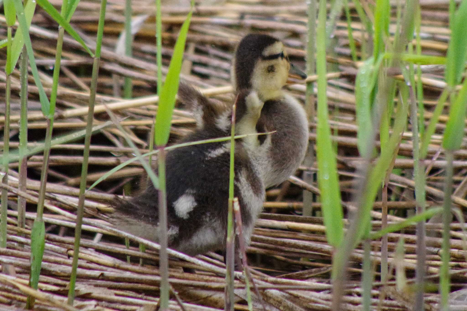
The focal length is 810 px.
Is the duckling located at column 212, row 159's width bigger than 61 millimeters?
A) Yes
B) No
A)

